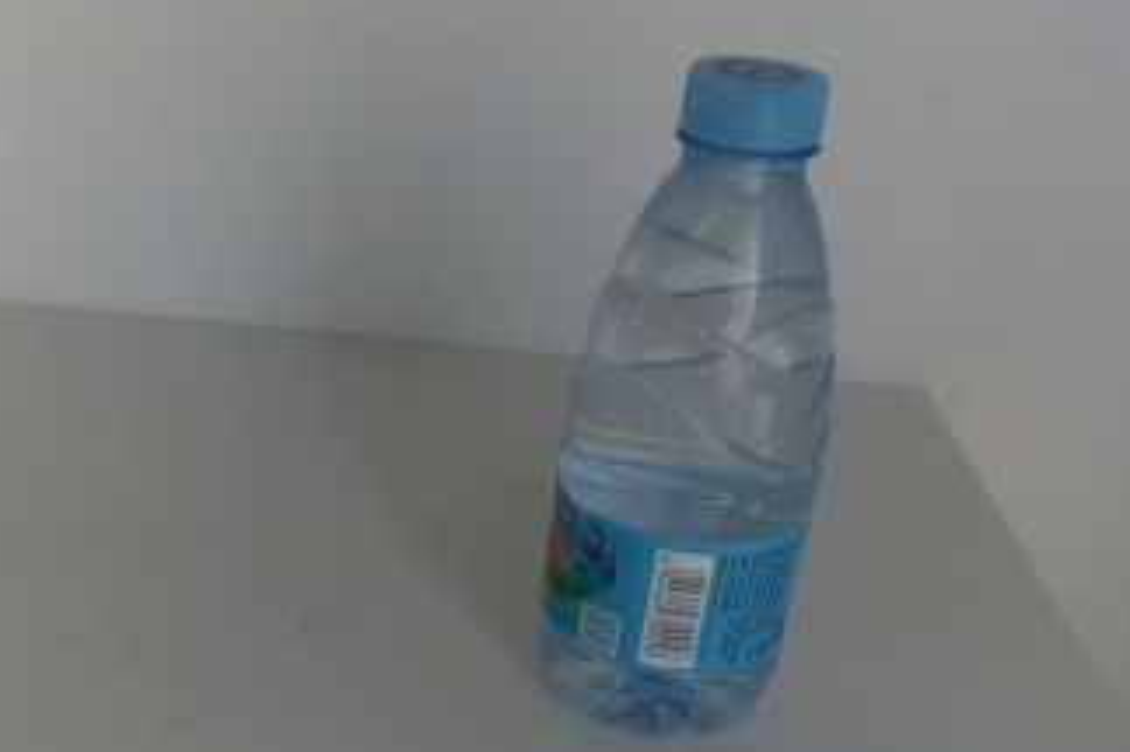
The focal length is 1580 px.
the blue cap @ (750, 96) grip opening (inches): 0.8
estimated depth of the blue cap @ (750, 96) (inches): 13.6
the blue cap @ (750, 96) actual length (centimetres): 3.1
